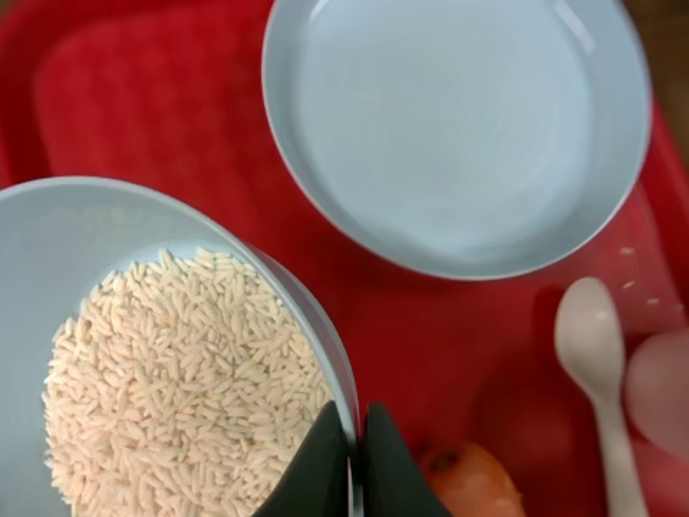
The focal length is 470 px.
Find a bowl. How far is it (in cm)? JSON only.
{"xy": [460, 108], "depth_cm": 22.6}
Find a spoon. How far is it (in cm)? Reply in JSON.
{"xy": [590, 339], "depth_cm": 21.1}
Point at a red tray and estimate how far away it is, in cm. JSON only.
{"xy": [121, 98], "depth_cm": 21.1}
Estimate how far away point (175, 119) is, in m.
0.21
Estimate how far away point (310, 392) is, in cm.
11.9
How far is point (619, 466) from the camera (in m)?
0.20
